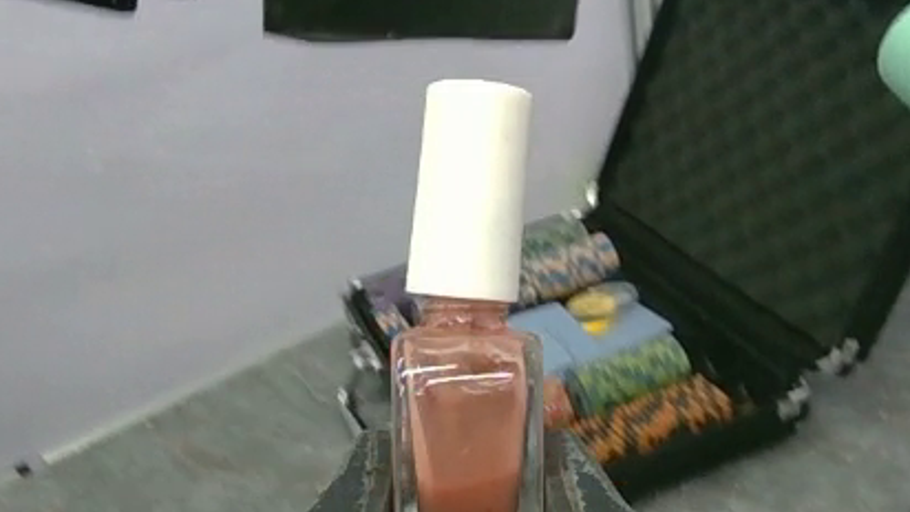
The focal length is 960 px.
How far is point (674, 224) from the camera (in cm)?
69.2
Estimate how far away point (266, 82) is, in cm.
73.9
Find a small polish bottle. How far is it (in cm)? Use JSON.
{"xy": [467, 360], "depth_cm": 12.2}
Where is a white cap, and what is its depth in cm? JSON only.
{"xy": [473, 153], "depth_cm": 12.9}
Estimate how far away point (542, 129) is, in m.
0.91
